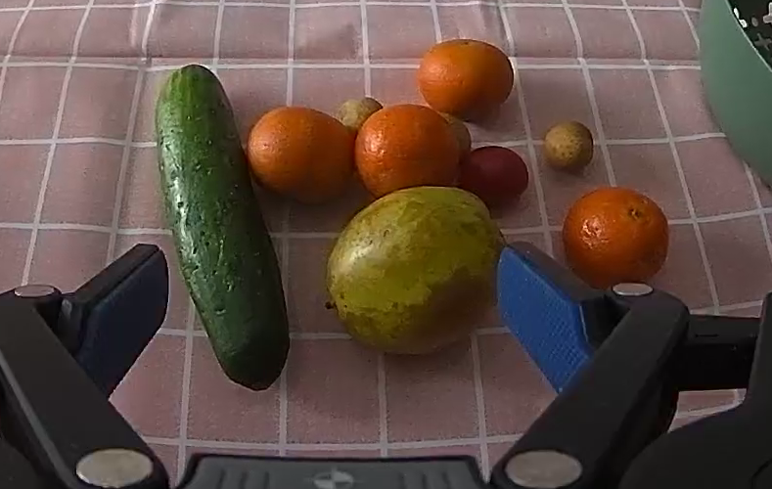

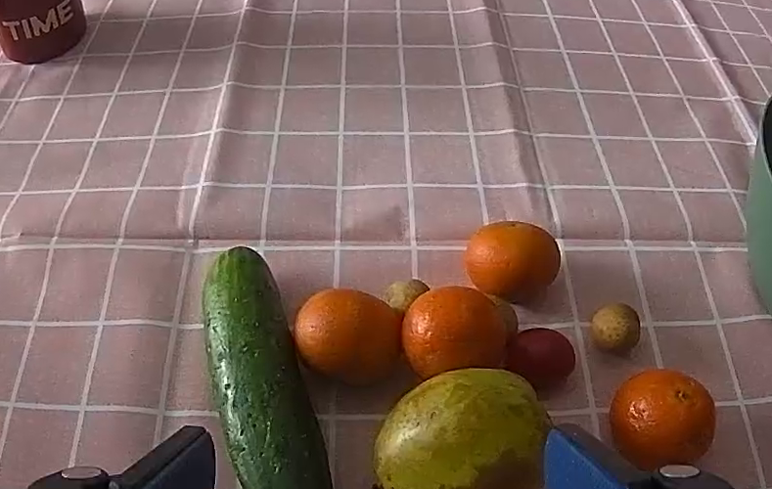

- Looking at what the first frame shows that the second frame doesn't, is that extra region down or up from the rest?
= down
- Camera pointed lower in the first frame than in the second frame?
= yes
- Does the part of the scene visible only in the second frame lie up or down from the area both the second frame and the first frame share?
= up
